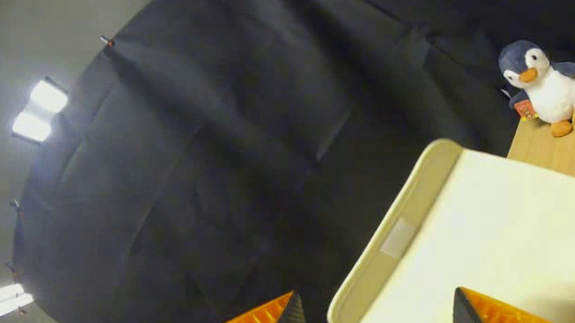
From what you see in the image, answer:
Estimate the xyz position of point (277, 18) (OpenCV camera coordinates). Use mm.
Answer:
(-57, -474, 799)

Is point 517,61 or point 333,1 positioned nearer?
point 517,61

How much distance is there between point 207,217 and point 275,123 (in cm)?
30.9

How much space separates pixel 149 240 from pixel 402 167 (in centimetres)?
67.7

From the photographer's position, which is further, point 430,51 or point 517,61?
point 430,51

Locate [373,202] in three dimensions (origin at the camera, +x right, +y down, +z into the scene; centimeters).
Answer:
(21.5, 12.2, 73.8)

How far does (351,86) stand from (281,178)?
33.9cm

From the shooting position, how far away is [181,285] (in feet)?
2.012

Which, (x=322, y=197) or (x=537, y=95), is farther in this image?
(x=322, y=197)

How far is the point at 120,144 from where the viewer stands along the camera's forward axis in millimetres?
679

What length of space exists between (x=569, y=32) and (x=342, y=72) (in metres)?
0.600

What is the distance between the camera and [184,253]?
0.636 meters

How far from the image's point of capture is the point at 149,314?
0.578 meters

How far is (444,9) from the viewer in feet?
2.025

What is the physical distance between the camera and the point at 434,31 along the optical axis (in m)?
0.713

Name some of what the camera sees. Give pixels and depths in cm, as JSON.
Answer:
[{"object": "small penguin plush", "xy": [545, 86], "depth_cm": 36.8}]

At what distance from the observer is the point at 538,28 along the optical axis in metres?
0.441

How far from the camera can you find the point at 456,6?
0.578 metres
